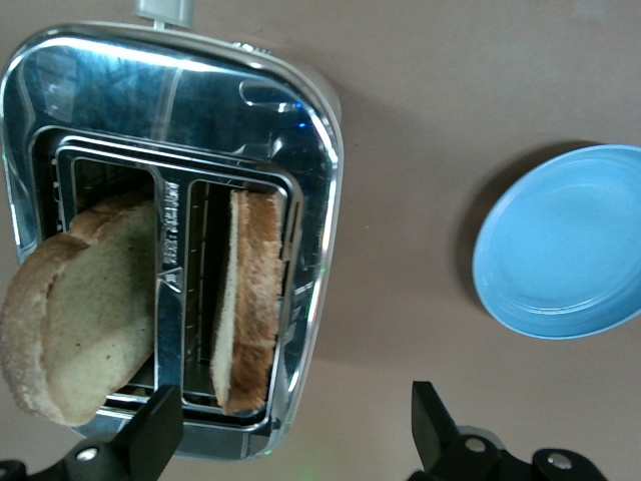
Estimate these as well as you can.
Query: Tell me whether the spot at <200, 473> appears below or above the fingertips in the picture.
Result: Below
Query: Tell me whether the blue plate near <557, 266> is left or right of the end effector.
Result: Right
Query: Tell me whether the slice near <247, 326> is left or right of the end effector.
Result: Left
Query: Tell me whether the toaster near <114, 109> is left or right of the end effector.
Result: Left
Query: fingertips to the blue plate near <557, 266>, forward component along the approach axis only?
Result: 8.7 in
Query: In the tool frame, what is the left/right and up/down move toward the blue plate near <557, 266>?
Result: 9.5 in right, 0.9 in up
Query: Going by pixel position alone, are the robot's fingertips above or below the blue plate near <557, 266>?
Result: Below
